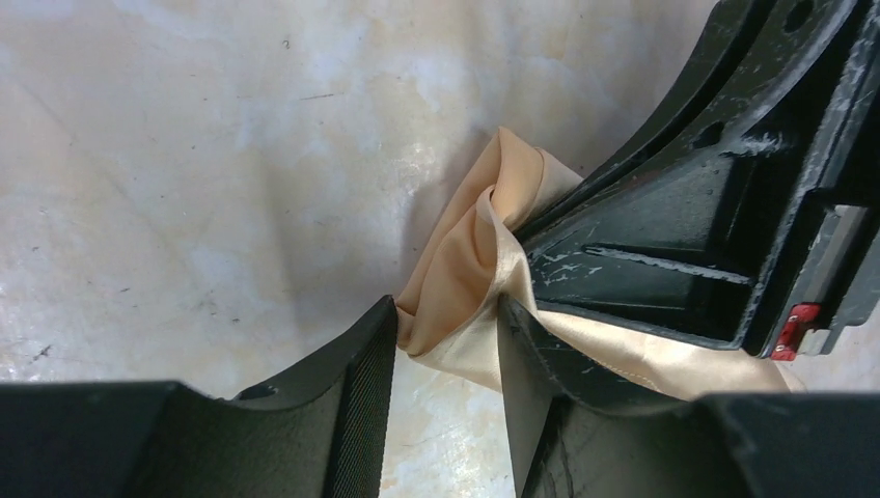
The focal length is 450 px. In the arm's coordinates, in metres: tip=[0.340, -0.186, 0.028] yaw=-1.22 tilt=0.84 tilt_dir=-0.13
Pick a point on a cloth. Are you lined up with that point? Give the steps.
Cloth: pixel (471, 267)
Going straight down, the gripper lands at: (447, 307)
Gap right in the image: about 0.003 m
Gap up in the image: about 0.015 m
Image right, in the arm's axes = (cos(yaw), sin(yaw)) = (cos(-1.22), sin(-1.22)) = (0.344, -0.939)
Image up, in the arm's axes = (-sin(yaw), cos(yaw)) = (0.939, 0.344)
Move = gap right * image right + gap up * image up = 0.003 * (0.344, -0.939) + 0.015 * (0.939, 0.344) = (0.015, 0.002) m
New position = tip + move = (0.340, -0.186) + (0.015, 0.002) = (0.355, -0.184) m
Length of the move = sqrt(0.015^2 + 0.002^2) = 0.015 m
Lined up (within 0.02 m)? 0.015 < 0.02, so yes
